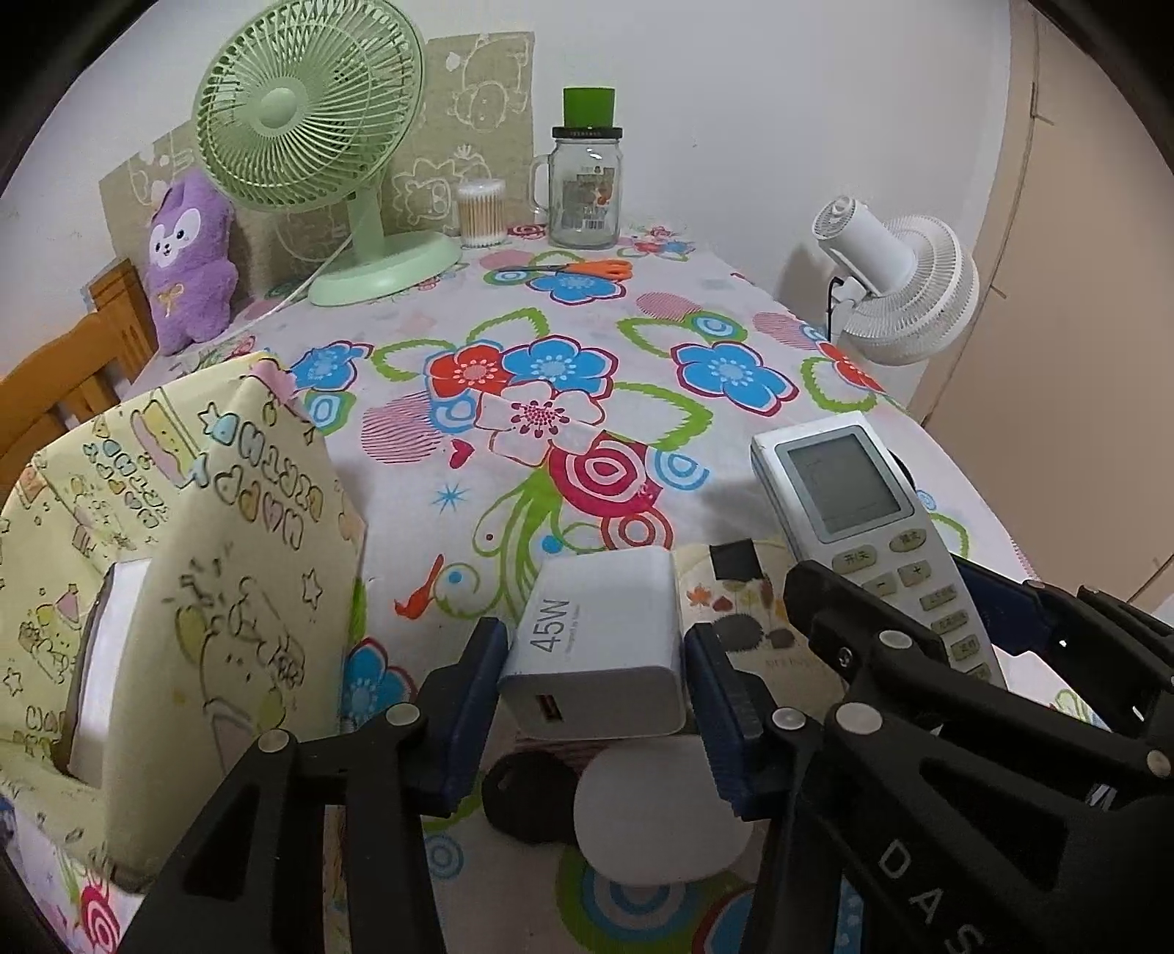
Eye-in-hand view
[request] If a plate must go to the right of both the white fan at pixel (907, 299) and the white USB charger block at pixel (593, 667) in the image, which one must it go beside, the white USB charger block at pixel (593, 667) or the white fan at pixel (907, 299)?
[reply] The white fan.
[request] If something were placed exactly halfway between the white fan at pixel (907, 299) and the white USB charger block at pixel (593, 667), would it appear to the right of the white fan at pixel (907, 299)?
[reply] No.
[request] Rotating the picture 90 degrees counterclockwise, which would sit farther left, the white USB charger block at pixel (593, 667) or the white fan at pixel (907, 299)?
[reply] The white fan.
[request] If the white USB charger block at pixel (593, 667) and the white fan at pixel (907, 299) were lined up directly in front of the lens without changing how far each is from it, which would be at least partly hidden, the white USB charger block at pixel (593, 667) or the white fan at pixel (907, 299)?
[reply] The white fan.
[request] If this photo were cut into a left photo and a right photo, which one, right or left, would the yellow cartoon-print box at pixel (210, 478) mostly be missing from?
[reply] Right.
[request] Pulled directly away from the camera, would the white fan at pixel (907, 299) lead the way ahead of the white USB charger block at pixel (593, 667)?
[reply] Yes.
